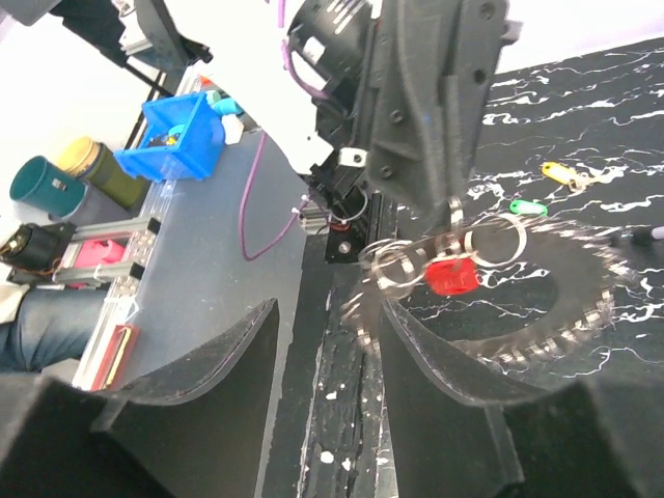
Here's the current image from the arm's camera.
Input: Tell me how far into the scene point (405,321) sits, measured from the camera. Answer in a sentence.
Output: Along the camera's viewing axis, point (405,321) is 116mm out.
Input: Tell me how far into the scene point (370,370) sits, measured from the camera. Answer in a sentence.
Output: Along the camera's viewing axis, point (370,370) is 558mm out.
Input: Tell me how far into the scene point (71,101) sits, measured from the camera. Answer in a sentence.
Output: Along the camera's viewing axis, point (71,101) is 2122mm out.
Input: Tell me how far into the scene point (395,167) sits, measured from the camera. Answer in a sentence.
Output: Along the camera's viewing axis, point (395,167) is 219mm out.
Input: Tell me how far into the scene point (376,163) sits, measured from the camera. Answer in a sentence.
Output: Along the camera's viewing axis, point (376,163) is 225mm out.
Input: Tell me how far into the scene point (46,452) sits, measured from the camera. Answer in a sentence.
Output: Along the camera's viewing axis, point (46,452) is 34mm out.
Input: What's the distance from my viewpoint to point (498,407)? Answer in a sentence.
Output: The estimated depth of point (498,407) from the camera is 44mm.
